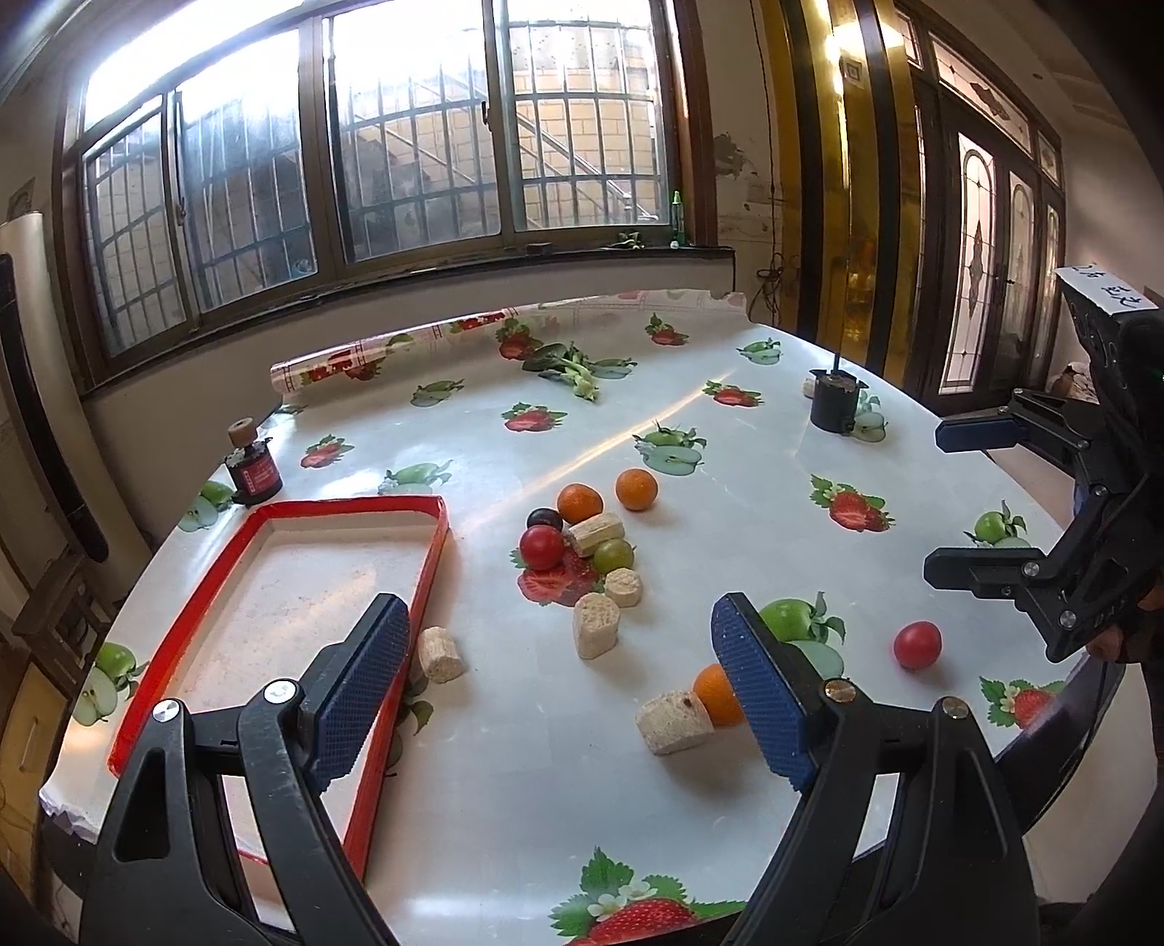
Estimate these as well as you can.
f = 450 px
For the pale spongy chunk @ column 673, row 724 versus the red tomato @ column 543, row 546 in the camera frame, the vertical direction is down.
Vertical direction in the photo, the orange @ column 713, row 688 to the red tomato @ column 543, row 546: up.
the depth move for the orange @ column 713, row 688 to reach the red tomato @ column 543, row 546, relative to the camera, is farther
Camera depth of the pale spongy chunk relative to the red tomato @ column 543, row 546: closer.
